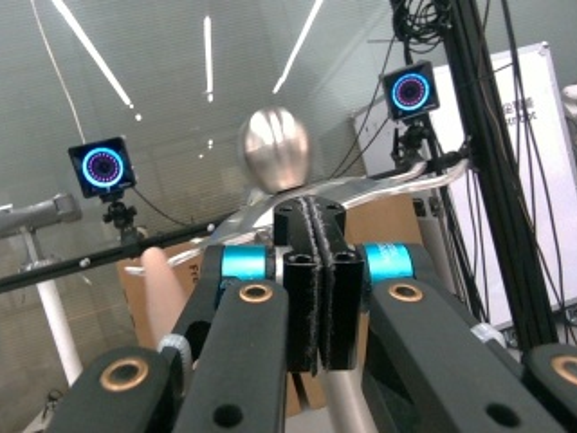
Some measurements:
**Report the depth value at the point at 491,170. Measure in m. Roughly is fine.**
roughly 1.2 m

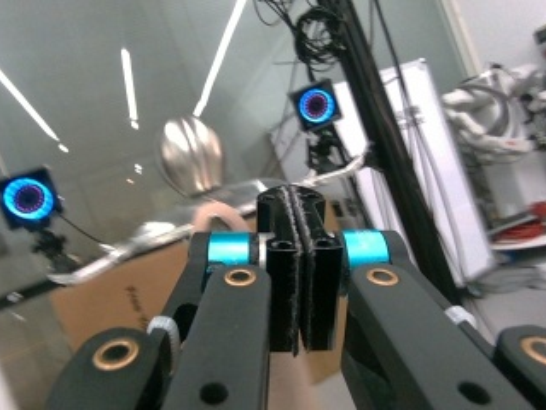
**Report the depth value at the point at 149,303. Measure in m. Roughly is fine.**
roughly 1.7 m

